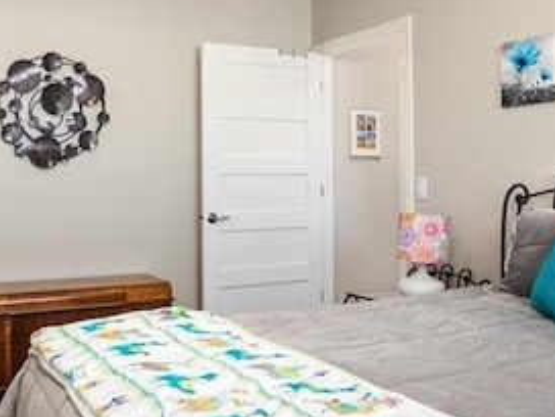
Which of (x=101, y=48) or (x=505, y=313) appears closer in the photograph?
(x=505, y=313)

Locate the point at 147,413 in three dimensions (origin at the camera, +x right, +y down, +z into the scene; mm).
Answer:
(-245, 383, 1173)

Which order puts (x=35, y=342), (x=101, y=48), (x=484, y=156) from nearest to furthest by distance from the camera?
(x=35, y=342) → (x=484, y=156) → (x=101, y=48)

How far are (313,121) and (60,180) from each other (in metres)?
1.74

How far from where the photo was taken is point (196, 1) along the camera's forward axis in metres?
4.21

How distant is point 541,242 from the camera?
8.25ft

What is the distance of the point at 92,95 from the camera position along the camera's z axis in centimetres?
386

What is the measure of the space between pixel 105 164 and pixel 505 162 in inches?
90.8

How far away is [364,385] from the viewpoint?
4.44 ft

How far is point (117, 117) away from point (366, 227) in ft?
6.93

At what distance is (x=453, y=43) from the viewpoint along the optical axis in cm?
344

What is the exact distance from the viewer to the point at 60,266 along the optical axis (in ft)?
12.5

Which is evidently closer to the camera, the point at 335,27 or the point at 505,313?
the point at 505,313

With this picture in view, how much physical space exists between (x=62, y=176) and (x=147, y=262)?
30.6 inches

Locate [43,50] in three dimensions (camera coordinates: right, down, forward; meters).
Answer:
(-1.43, -0.96, 3.75)

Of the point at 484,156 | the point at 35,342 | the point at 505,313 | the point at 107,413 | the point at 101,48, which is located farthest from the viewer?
the point at 101,48

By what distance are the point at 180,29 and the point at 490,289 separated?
8.51 feet

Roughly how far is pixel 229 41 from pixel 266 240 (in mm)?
1378

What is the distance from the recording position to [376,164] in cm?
507

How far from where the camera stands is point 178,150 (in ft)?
13.7

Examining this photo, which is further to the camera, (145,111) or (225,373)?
(145,111)

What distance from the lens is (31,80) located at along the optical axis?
3692 mm

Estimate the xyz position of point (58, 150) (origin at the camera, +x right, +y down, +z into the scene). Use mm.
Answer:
(-1338, -354, 3758)
